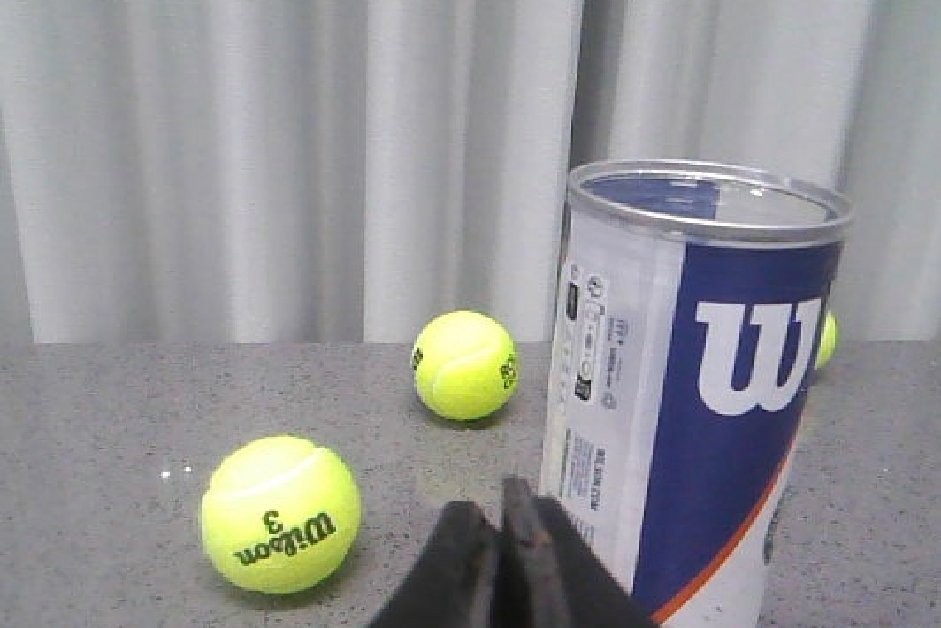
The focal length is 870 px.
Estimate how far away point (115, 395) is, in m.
0.551
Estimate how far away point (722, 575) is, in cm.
24.2
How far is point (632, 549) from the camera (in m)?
0.240
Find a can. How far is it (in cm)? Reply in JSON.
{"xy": [697, 264], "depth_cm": 20.4}
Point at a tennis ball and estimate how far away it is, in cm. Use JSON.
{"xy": [280, 505], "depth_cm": 35.7}
